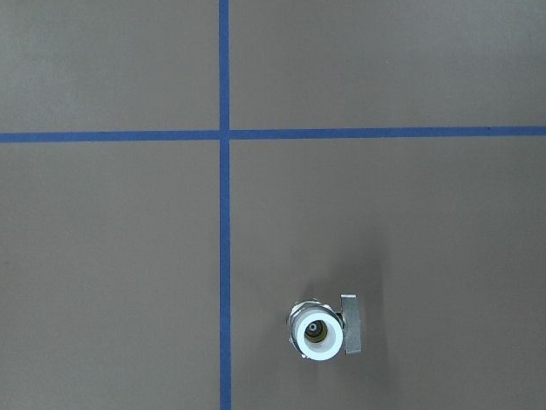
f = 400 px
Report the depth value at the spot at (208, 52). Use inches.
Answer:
Estimated at 16.6 in.
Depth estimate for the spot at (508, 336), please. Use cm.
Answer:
I'd estimate 39.4 cm.
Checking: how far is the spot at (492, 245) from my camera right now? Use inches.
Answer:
15.9 in.
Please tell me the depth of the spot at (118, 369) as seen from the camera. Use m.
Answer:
Maybe 0.384 m.
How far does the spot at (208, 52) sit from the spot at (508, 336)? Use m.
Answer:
Estimated: 0.414 m.
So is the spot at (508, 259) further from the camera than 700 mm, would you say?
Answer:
No.
